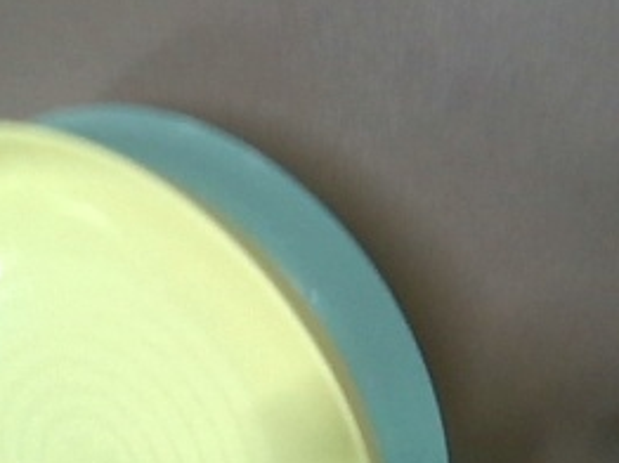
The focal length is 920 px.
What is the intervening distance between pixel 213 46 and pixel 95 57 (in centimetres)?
3.8

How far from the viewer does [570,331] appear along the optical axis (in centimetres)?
19.6

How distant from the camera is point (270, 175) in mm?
220

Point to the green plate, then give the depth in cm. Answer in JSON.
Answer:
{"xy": [369, 294], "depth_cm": 21.1}

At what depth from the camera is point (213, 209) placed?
7.89 inches

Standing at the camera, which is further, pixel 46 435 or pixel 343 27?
pixel 46 435

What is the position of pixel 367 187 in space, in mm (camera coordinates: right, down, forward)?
(13, -10, 212)

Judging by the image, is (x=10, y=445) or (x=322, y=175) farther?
(x=10, y=445)

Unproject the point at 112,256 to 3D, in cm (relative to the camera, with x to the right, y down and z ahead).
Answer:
(-4.9, 0.6, 23.1)

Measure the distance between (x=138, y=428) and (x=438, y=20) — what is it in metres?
0.129

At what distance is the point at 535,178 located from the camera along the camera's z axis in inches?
7.59

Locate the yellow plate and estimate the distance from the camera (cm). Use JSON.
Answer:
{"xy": [107, 435], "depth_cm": 24.6}

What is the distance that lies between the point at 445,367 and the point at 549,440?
1.09 inches

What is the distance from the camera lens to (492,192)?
19.8 cm

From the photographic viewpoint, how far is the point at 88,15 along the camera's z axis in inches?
9.49

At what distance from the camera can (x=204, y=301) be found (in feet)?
0.723

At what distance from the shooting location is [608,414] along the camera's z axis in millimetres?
196

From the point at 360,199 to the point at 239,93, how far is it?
4.0 cm

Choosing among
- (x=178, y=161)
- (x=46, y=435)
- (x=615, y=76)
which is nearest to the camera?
(x=615, y=76)
